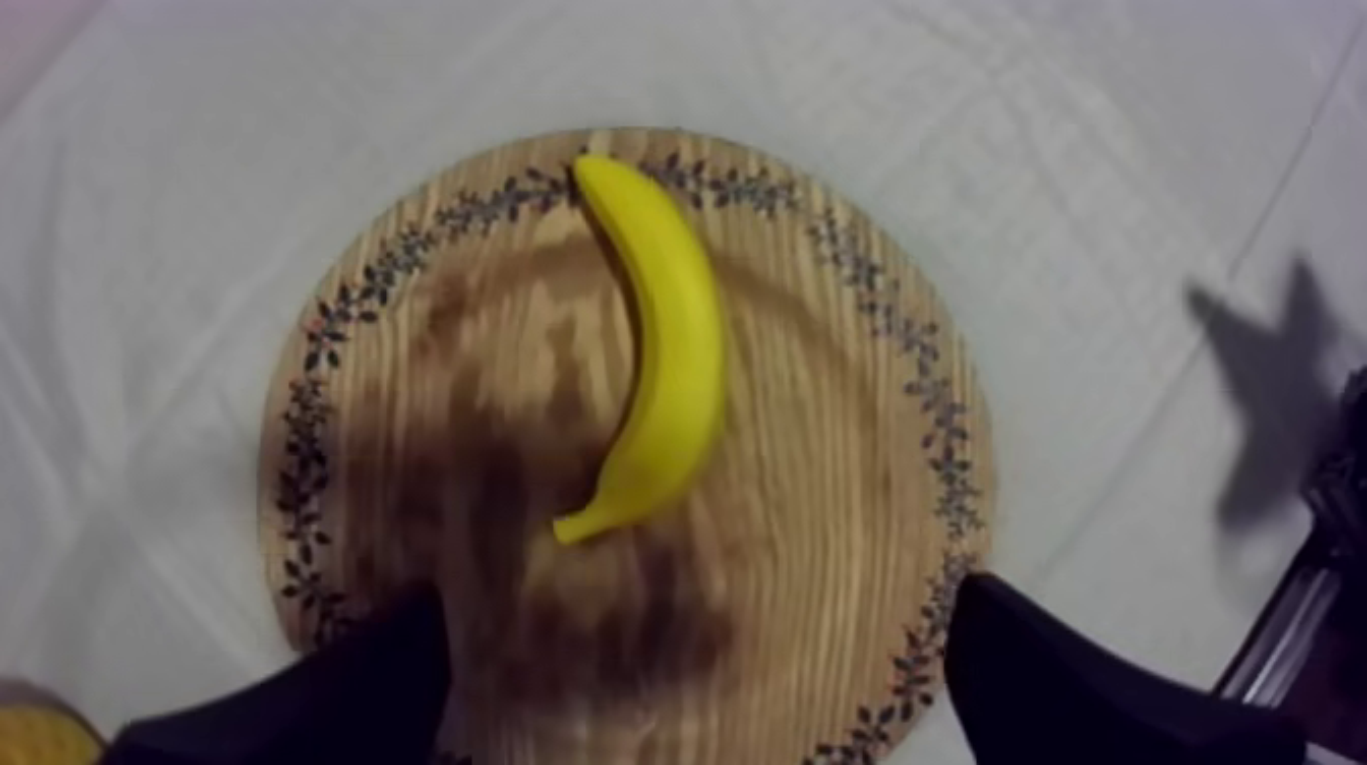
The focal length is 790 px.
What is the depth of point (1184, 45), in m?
0.363
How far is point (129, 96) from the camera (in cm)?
32.8
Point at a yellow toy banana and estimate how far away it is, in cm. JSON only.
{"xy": [662, 357], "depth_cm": 31.5}
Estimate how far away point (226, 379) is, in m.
0.325
